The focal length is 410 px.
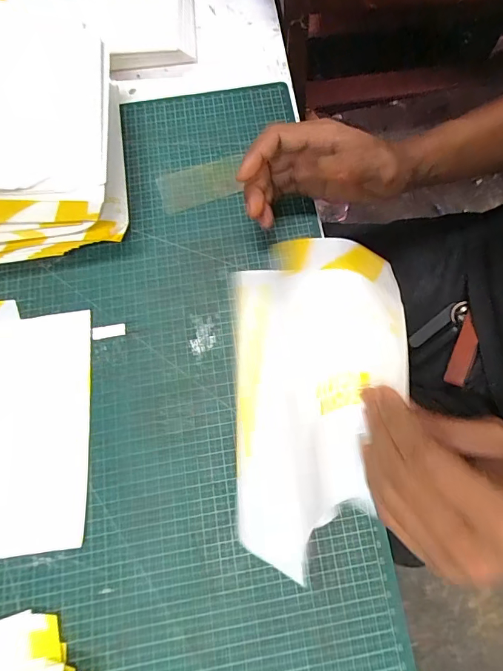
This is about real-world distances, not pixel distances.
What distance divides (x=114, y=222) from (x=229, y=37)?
0.269 m

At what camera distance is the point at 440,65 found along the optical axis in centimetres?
49.8

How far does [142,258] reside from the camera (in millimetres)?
376

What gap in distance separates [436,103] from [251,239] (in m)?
0.423

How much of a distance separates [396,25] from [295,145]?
0.307 m

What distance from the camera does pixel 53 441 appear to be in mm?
353

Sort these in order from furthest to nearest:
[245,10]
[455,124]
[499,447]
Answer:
[245,10]
[455,124]
[499,447]

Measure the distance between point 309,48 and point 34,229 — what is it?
0.381 m

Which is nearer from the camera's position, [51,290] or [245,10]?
[51,290]

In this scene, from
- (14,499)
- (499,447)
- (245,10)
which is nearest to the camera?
(499,447)

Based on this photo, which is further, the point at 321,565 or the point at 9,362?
the point at 9,362

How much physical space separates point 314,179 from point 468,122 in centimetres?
13.8

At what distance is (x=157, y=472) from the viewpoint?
337 mm

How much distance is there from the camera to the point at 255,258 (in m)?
0.366

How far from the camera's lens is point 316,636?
305 millimetres

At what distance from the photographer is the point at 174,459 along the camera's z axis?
0.338 meters

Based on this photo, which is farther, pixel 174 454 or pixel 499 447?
pixel 174 454

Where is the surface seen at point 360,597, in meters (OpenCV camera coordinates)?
(0.077, 0.176, 0.306)

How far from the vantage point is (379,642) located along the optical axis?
30.0cm

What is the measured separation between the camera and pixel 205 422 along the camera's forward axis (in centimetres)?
34.1

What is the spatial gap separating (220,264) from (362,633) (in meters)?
0.289

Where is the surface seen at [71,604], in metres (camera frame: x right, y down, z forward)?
(-0.121, 0.180, 0.326)

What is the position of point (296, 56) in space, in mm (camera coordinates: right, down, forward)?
(55, -347, 465)
